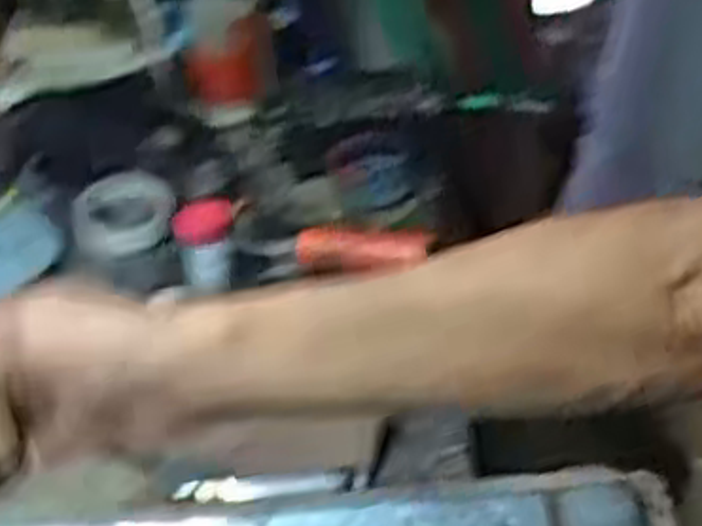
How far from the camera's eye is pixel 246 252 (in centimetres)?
105.5

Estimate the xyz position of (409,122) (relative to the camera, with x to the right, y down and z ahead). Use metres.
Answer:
(0.055, -0.131, 1.179)

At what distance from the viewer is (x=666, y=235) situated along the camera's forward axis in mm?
485

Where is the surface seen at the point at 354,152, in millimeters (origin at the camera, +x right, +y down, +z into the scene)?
(3, -103, 1171)

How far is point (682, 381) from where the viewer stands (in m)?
0.503

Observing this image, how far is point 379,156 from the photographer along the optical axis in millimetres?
1176

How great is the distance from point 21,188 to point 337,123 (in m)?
0.297

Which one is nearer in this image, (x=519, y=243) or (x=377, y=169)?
(x=519, y=243)

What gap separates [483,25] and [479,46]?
1.03 inches

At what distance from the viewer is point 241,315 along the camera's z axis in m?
0.537

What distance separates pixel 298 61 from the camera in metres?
1.362

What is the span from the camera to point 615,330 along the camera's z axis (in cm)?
49.7

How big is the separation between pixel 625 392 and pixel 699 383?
30 millimetres

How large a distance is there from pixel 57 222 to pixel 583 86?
5.311ft

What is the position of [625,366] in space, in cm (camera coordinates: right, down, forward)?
(11.1, 4.2, 49.9)

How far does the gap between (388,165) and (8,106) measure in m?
0.380

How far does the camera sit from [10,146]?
117.7cm

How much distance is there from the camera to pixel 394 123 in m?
1.182

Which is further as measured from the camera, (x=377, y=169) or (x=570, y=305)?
(x=377, y=169)

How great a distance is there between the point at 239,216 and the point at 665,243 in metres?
0.655
